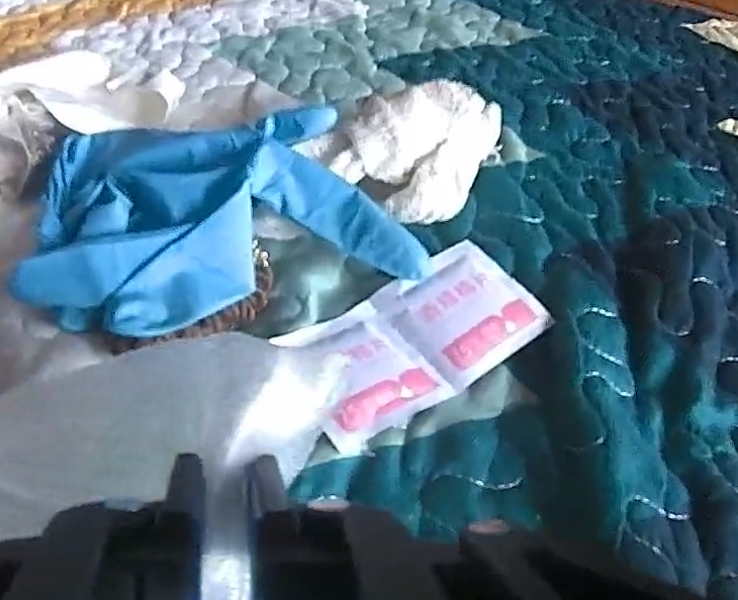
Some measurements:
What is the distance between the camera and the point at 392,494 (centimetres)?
The camera is 22.1 centimetres from the point at 392,494.
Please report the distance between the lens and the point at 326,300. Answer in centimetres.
That's 27.7 centimetres.
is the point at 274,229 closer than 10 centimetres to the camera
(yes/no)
No.
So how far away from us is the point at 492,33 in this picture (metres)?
About 0.462 metres from the camera.
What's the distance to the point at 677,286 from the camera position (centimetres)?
About 29.4 centimetres.
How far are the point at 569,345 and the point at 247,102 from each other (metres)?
Looks like 0.214 metres.
